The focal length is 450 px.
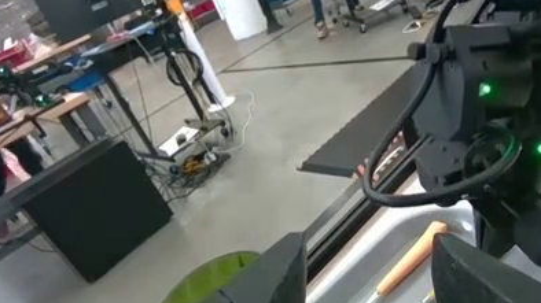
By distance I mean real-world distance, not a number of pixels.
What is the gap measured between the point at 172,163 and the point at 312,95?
1219 millimetres

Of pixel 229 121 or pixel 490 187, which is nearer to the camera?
pixel 490 187

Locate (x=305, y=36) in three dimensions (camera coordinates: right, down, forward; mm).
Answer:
(421, -1329, 5218)

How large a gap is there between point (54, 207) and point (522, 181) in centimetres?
243.4

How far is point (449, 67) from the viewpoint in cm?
27.8

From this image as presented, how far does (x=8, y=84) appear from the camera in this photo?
2961 mm

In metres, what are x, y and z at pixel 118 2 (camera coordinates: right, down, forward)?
(-1.004, -1.002, 3.200)

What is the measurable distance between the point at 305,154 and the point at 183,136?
1.164 meters

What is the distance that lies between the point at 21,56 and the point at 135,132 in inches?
36.13

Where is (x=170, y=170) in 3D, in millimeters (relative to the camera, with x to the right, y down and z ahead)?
(-696, 143, 3300)

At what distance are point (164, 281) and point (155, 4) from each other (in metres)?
2.021

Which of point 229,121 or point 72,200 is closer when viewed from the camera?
point 72,200

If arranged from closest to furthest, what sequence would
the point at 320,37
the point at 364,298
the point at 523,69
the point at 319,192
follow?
the point at 523,69 → the point at 364,298 → the point at 319,192 → the point at 320,37

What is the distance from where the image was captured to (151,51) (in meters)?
3.307

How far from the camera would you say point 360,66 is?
376.2 centimetres

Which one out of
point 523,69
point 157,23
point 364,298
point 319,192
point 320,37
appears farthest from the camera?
point 320,37

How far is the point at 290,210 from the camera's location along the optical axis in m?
2.310

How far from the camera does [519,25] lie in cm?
27.6

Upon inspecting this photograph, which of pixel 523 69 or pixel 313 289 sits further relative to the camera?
pixel 313 289

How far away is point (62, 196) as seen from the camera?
94.41 inches

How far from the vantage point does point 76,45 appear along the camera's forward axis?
340.9cm

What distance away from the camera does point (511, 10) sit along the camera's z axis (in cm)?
30.3

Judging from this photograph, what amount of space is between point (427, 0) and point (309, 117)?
6.503ft
